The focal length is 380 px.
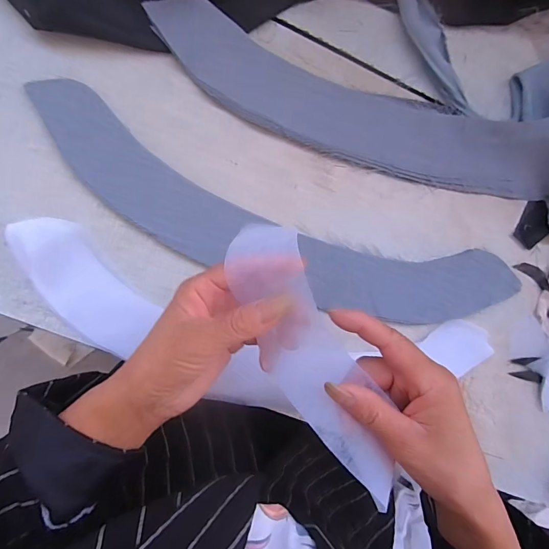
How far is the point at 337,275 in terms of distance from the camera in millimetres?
354

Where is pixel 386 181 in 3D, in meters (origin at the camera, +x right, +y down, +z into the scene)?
(0.110, -0.091, 0.370)

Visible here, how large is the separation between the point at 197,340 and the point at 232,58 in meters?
0.260

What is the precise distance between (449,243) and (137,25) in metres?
0.353

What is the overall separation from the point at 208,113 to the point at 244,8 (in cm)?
10.6

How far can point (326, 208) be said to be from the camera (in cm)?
35.7

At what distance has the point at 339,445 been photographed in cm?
24.3

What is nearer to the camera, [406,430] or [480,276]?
[406,430]

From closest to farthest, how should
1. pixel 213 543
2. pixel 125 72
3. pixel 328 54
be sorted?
pixel 213 543 → pixel 125 72 → pixel 328 54

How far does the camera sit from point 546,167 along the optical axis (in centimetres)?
37.6

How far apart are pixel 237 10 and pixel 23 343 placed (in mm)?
678

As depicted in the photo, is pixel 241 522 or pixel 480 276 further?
pixel 480 276

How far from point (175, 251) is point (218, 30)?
7.86 inches

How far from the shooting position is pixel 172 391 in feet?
0.748

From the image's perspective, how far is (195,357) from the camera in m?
0.218

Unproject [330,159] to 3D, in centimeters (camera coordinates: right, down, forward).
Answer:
(5.4, -11.0, 35.9)

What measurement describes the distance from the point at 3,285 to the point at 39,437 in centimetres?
14.3

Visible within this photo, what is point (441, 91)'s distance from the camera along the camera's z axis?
0.372m

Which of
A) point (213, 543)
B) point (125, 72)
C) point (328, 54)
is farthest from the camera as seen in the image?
point (328, 54)

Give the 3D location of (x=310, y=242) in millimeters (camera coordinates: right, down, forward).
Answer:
(34, -30, 350)

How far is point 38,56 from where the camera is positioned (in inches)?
12.57

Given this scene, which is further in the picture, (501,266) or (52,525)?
(501,266)

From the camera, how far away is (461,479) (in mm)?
220
